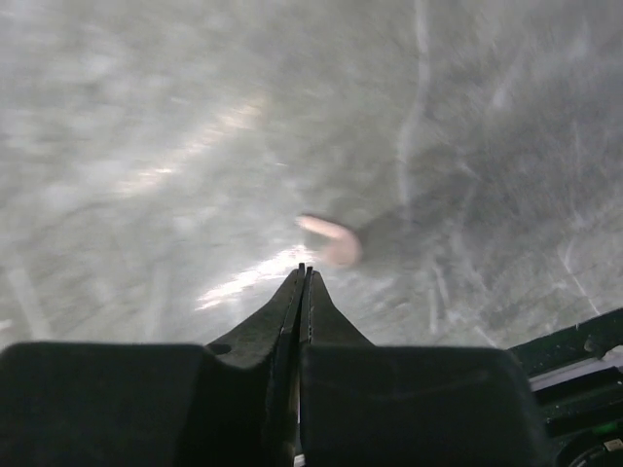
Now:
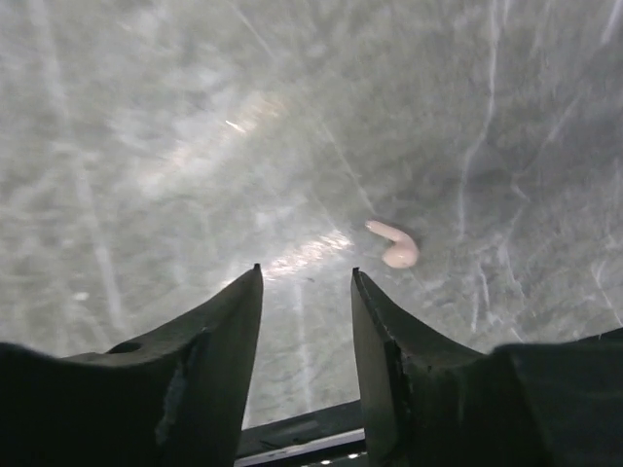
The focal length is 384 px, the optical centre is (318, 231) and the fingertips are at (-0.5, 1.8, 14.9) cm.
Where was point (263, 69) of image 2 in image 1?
[159, 49]
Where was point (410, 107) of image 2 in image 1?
[330, 80]
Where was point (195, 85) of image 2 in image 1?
[85, 75]
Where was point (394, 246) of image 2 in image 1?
[334, 243]
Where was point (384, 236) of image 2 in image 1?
[321, 233]
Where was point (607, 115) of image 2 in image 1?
[559, 70]
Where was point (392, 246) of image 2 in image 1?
[332, 243]
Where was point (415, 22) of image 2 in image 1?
out of view
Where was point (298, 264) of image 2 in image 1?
[232, 271]
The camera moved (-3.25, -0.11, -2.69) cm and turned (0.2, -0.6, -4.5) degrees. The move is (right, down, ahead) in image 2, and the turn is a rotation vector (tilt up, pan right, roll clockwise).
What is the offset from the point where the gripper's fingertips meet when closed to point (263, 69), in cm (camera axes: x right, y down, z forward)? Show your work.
Match in image 1: (159, 49)
Lens distortion: small
Without the rotation = (159, 49) rotated by (-0.2, 0.6, 4.5) degrees = (179, 40)
Parallax in x = 179 − 263 = -84 px
Pixels from centre = 179 − 318 = -139 px
Depth = (focal length × move right − pixels from centre × move ahead) ÷ parallax = (384 × (-3.25) − (-139) × (-2.69)) ÷ (-84) = (-1248 − 373.91) ÷ (-84) = -1621.91 ÷ (-84) = 19.3 cm
Right of the camera = (x − centre x) × depth ÷ focal length = (263 − 318) × 19.3 ÷ 384 = -2.8 cm
Down from the camera = (y − centre y) × depth ÷ focal length = (69 − 231) × 19.3 ÷ 384 = -8.1 cm
Offset = (right, down, depth) − fingertips = (-2.8, -8.1, 19.3) − (-0.5, 1.8, 14.9) = (-2.3, -9.9, 4.4) cm
If I closed now, would that point be between the fingertips? no
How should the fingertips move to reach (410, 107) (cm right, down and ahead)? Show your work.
Match in image 1: (330, 80)
Lens distortion: small
Without the rotation = (330, 80) rotated by (-0.2, 0.6, 4.5) degrees = (346, 83)
Parallax in x = 346 − 410 = -64 px
Pixels from centre = 346 − 318 = 28 px
Depth = (focal length × move right − pixels from centre × move ahead) ÷ parallax = (384 × (-3.25) − 28 × (-2.69)) ÷ (-64) = (-1248 − (-75.32)) ÷ (-64) = -1172.68 ÷ (-64) = 18.3 cm
Right of the camera = (x − centre x) × depth ÷ focal length = (410 − 318) × 18.3 ÷ 384 = 4.4 cm
Down from the camera = (y − centre y) × depth ÷ focal length = (107 − 231) × 18.3 ÷ 384 = -5.9 cm
Offset = (right, down, depth) − fingertips = (4.4, -5.9, 18.3) − (-0.5, 1.8, 14.9) = (4.9, -7.7, 3.4) cm
If I closed now, would that point be between the fingertips? no
